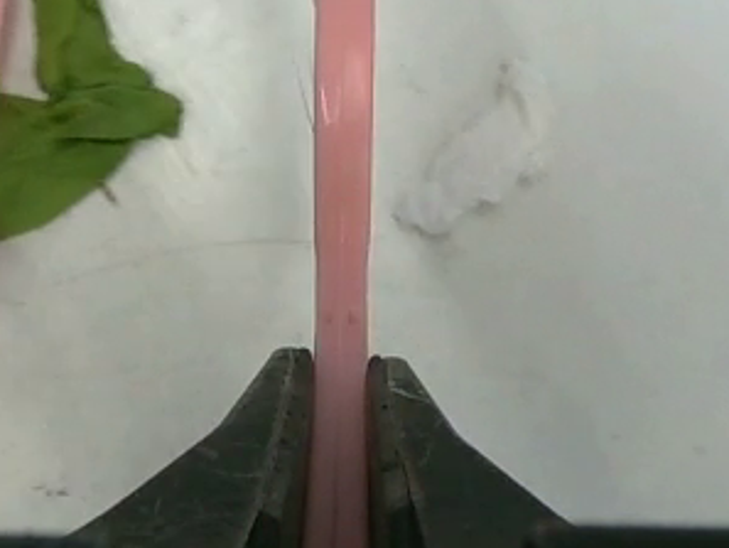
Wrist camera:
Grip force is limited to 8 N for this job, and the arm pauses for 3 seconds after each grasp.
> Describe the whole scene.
Two dark, scuffed jaws reach in from the bottom edge, with a long pink strip running up from between them to the top of the view. A green, leaf-like or cloth-like piece lies at the upper left, and a crumpled whitish scrap lies to the right of the strip. The background is a pale surface with a few faint marks and thin hair-like lines.
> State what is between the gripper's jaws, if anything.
A long, straight, glossy pink strip or bar is between the jaws.
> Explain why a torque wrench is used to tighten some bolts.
It lets the user tighten a bolt to a set torque, so it is neither too loose nor overtightened.
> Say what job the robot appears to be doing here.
It seems to be gripping or handling a long item above a pale surface, though the purpose isn't clear.
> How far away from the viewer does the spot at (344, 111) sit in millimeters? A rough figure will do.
152 mm
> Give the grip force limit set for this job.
The grip force limit is 8 N.
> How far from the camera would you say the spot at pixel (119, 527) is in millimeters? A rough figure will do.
80 mm
